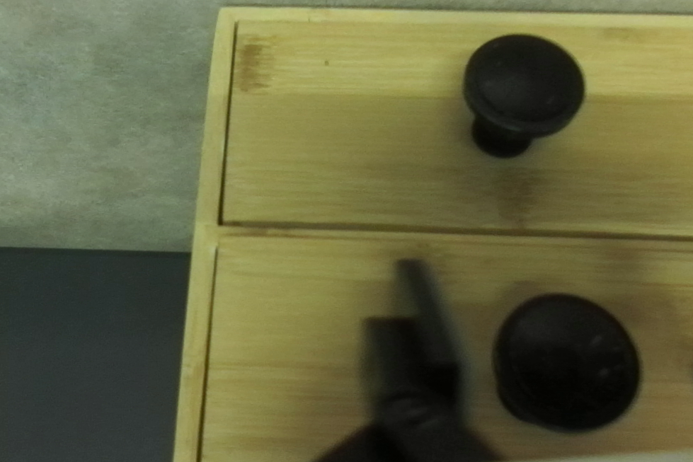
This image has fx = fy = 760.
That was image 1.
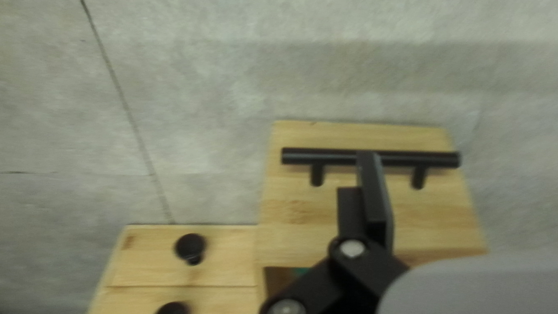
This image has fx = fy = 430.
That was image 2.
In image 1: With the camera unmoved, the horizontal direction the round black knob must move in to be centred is left.
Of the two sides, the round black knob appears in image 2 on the left.
